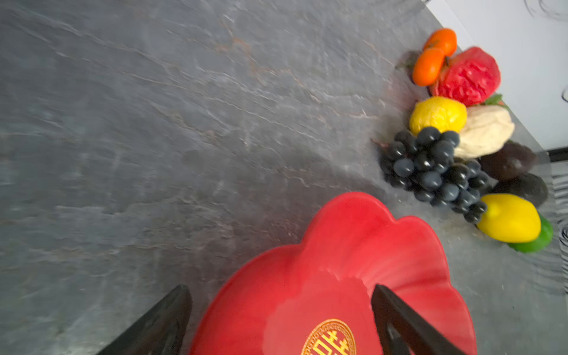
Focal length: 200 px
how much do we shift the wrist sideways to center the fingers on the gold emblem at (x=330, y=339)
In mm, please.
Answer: 40 millimetres to the right
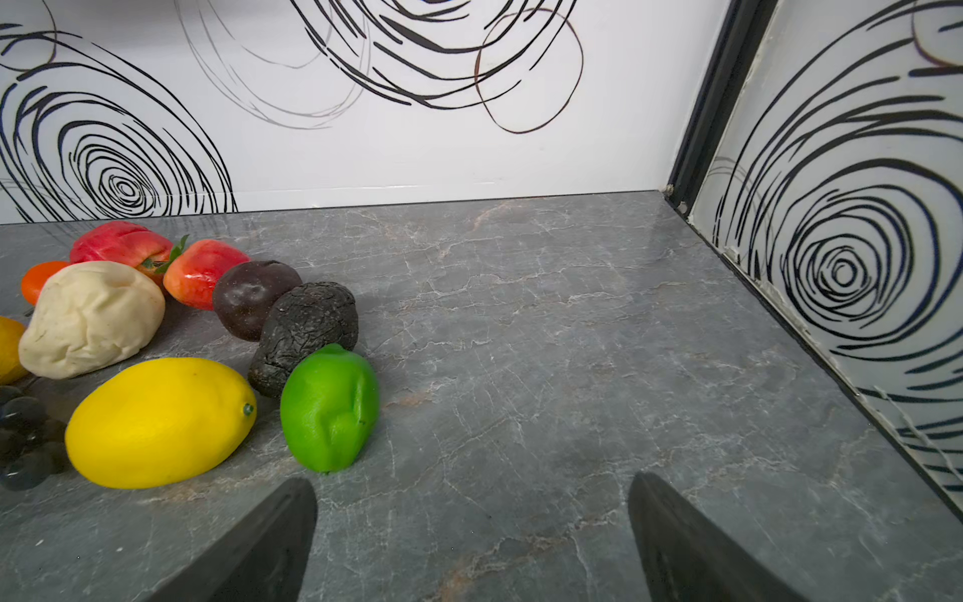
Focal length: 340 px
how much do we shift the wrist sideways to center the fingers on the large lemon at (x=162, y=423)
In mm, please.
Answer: 159 millimetres to the left
